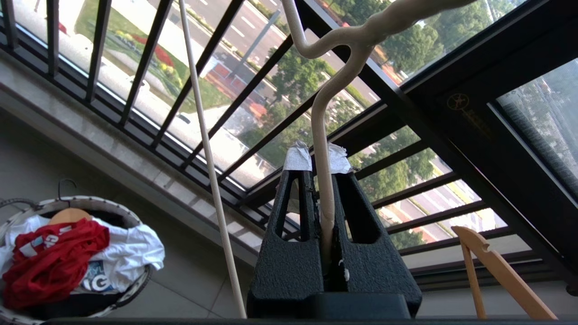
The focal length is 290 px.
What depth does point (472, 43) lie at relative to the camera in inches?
19.31

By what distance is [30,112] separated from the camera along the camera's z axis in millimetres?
870

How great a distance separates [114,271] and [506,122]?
3.027 feet

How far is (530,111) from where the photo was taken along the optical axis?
534 millimetres

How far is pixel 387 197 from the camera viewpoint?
782mm

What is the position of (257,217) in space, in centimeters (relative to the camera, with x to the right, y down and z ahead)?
(-10.5, 18.4, 102.6)

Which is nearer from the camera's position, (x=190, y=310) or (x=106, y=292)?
(x=106, y=292)

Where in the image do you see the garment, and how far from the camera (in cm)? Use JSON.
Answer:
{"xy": [50, 257], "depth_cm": 63.4}

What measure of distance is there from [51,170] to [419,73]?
112.8 cm

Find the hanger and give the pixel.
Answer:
[318, 135]

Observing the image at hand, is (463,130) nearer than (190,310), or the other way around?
(463,130)

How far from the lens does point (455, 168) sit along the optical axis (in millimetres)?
605

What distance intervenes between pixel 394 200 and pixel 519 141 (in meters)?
0.306

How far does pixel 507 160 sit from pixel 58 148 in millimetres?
1276

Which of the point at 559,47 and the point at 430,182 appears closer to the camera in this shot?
the point at 559,47

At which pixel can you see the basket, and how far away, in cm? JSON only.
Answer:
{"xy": [132, 218], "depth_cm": 81.8}

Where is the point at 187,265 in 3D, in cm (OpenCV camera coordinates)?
(-36.1, 36.6, 106.8)

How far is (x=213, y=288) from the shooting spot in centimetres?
109.4

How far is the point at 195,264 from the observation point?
1.086m

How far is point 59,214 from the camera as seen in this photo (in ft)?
2.405
